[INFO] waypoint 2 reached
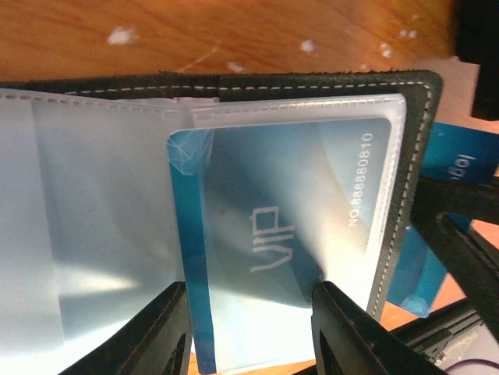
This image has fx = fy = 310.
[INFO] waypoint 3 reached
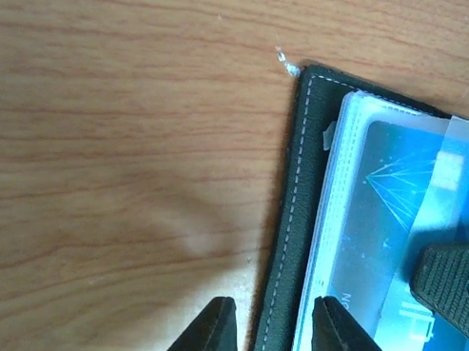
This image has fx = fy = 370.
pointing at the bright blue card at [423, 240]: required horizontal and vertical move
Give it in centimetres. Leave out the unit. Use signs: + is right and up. [4.7, 0.6]
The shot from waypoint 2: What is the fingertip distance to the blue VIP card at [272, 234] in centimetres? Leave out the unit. 2.5
